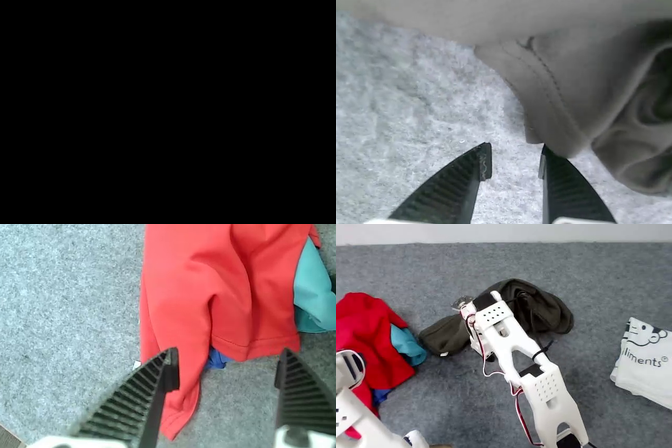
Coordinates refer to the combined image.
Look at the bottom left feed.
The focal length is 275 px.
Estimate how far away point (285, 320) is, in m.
0.247
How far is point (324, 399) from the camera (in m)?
0.091
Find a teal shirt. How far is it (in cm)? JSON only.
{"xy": [315, 296], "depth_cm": 22.8}
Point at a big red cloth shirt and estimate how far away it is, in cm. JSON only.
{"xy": [226, 252], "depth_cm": 21.2}
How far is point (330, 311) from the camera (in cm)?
23.4
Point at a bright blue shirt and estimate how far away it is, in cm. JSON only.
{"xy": [217, 358], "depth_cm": 26.9}
